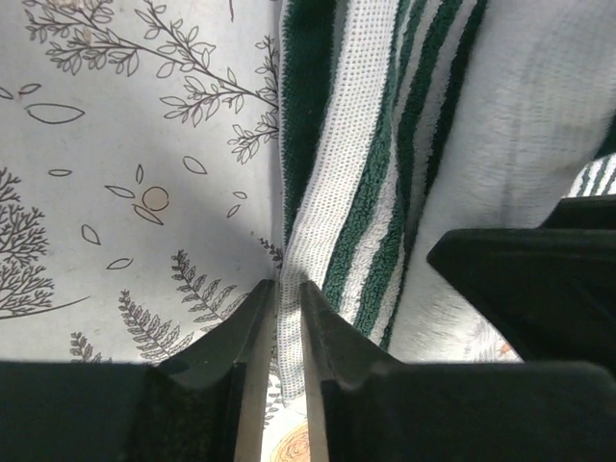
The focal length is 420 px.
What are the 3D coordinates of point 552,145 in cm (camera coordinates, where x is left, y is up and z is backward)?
(-6.0, 2.1, -10.3)

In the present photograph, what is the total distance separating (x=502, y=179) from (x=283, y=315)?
0.287 feet

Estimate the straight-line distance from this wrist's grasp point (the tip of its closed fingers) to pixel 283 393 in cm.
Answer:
5.9

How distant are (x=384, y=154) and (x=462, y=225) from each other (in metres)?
0.03

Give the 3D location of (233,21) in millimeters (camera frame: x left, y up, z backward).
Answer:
(19, 54, -105)

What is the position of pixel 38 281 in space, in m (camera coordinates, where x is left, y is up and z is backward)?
(0.070, -0.013, -0.105)

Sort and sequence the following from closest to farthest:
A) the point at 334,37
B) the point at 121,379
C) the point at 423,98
the point at 121,379, the point at 334,37, the point at 423,98

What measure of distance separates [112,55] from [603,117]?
114mm

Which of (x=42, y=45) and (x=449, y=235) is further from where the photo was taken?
(x=449, y=235)

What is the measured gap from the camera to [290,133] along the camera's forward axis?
124mm

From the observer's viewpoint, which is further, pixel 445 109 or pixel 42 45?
pixel 445 109

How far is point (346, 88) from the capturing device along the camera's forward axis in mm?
108

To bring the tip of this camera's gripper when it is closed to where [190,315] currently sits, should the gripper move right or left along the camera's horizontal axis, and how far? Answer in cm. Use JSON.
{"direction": "left", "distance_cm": 3.1}

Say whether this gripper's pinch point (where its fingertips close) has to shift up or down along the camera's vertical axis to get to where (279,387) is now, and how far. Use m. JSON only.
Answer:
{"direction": "down", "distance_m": 0.047}

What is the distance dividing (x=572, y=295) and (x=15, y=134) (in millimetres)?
132

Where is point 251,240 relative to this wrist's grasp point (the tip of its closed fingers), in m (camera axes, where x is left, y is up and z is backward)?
(0.011, 0.018, 0.012)

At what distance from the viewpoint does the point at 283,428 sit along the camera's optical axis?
0.20m

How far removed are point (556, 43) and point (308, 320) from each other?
0.283 feet

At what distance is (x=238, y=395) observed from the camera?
2.44 inches

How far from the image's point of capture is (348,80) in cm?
10.6

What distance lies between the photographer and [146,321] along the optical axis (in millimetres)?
128

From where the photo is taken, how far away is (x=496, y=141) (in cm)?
10.7

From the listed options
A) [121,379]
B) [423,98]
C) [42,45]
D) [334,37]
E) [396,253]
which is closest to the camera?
[121,379]

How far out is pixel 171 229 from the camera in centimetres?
12.0

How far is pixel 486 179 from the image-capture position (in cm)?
11.3

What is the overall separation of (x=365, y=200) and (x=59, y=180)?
8.8cm

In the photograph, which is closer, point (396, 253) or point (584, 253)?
point (584, 253)
